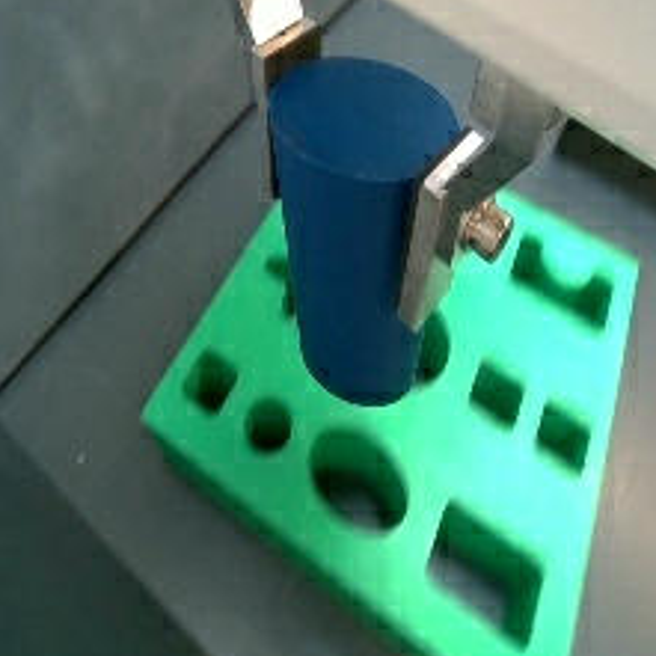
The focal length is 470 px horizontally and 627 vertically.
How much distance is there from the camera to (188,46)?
386mm

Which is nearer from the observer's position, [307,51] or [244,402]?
[307,51]

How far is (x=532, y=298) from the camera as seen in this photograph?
29.6 centimetres

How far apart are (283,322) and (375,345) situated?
130 millimetres

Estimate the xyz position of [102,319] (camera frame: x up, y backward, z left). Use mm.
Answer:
(5, -335, 165)

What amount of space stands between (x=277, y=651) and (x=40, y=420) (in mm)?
191

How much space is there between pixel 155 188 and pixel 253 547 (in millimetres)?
229

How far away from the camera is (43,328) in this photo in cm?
32.1

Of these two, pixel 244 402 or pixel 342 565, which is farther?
pixel 244 402

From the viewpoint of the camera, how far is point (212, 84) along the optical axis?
0.40m

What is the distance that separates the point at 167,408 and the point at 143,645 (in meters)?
0.09

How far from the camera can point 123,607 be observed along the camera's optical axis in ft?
0.75

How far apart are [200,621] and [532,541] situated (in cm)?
18.1

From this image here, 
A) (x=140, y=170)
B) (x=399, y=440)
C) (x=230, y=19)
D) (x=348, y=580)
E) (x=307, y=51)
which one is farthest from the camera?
(x=230, y=19)

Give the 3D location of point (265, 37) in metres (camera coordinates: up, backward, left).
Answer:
(0.064, -0.136, 0.018)

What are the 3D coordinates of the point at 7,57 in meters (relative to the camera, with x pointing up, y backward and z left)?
(0.134, -0.300, 0.212)

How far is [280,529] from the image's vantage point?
23.3 cm

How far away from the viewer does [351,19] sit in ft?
1.65

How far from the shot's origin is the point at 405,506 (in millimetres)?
251

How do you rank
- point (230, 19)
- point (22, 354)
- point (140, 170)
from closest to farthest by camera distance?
1. point (22, 354)
2. point (140, 170)
3. point (230, 19)

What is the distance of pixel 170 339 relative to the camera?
1.083 feet

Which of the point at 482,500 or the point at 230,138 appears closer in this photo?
the point at 482,500

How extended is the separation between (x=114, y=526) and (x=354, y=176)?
0.24m
